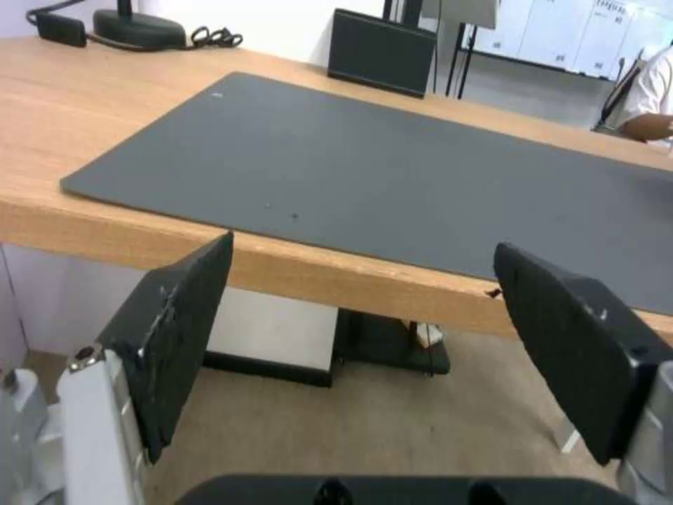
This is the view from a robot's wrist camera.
### What's the depth of point (627, 203) in this frame?
40.5 cm

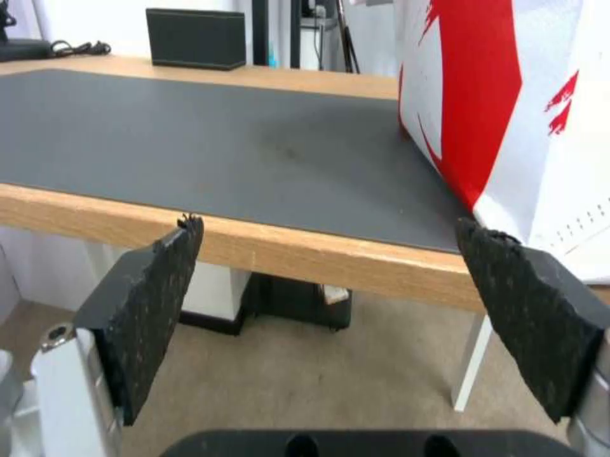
### What's the depth of the bag at pixel (509, 96) in this frame?
17.6 cm

